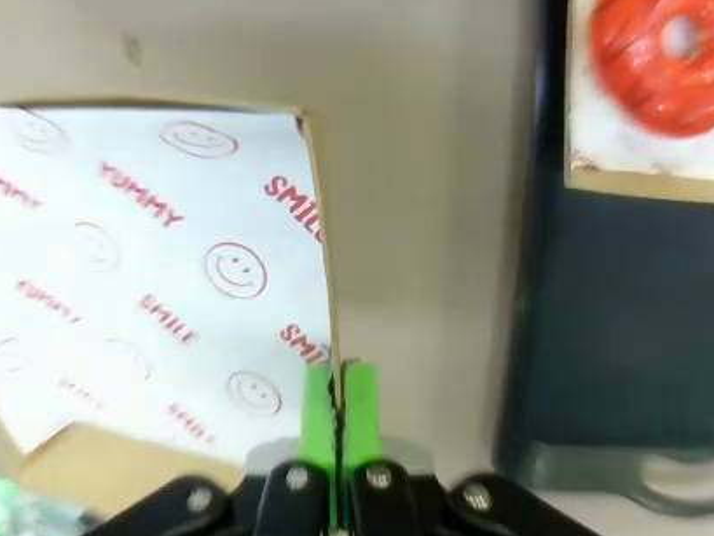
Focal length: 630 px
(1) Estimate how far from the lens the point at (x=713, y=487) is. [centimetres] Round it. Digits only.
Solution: 35
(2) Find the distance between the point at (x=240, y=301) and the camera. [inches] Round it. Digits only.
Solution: 6
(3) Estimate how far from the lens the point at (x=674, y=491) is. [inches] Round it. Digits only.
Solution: 14
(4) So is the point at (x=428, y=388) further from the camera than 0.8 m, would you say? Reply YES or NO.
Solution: NO
